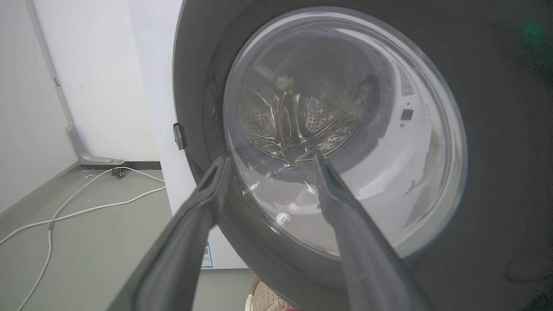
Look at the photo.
Q1. What is the Euclidean distance between the spot at pixel column 58, row 48 and the spot at pixel column 172, row 11?
A) 36.3 inches B) 69.3 inches
A1. A)

Q2. How long would a straight line from the spot at pixel column 160, row 109 to the spot at pixel column 62, row 75 be?
A) 35.7 inches B) 68.2 inches
A2. A)

Q3. Give the depth of the spot at pixel column 160, row 109 relative to the camera.
A) 15.1 inches B) 8.2 inches
A3. A)

Q4. Can you tell if the spot at pixel column 58, row 48 is more than 20 inches away from the camera?
A) No B) Yes
A4. B)

Q5. How far apart, point to point, are the spot at pixel column 66, row 103 and the spot at pixel column 59, row 143?
A) 4.2 inches B) 7.3 inches C) 12.9 inches
A5. B)

Q6. What's the distance from my viewpoint to the spot at pixel column 62, row 75?
A) 153.8 inches B) 93.6 inches C) 56.9 inches D) 34.6 inches
A6. D)

Q7. Which lies at the greater depth: the spot at pixel column 59, row 143 or the spot at pixel column 172, row 11?
A) the spot at pixel column 59, row 143 B) the spot at pixel column 172, row 11
A7. A)

Q8. How far off is the spot at pixel column 66, row 103 from whoever took this picture?
A) 53.4 inches B) 36.7 inches
A8. B)

